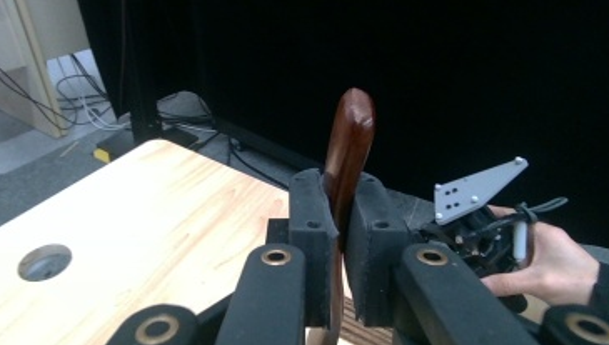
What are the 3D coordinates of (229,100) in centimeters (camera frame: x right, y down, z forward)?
(-31.1, -29.7, 149.2)

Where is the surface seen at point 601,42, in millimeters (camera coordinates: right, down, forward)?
(672, -295, 838)

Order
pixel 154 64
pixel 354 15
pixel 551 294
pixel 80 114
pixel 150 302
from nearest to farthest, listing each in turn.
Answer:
pixel 551 294, pixel 150 302, pixel 354 15, pixel 154 64, pixel 80 114

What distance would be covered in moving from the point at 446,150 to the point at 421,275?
1164 millimetres

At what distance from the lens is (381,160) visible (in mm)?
1287

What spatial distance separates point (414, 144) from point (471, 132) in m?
0.17

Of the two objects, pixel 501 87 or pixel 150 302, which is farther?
pixel 501 87

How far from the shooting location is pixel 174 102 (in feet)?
5.54

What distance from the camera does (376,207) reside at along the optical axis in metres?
0.09

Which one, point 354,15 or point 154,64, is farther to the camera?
point 154,64

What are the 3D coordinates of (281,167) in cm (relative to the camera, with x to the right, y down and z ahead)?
(-10.0, -2.1, 155.0)

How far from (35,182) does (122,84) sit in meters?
0.47

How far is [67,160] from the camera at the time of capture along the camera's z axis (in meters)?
1.38

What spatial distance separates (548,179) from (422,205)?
1.650ft

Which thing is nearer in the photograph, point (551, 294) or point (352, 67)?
point (551, 294)

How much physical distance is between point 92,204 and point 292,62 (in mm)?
935

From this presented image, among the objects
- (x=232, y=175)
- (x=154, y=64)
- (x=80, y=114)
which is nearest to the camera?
(x=232, y=175)

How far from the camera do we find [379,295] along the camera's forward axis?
8.1 centimetres

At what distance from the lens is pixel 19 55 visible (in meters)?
1.26

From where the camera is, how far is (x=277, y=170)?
153.2 cm

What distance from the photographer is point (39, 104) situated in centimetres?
137.2

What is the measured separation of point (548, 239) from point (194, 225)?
1.233ft

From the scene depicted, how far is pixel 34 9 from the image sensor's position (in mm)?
1241
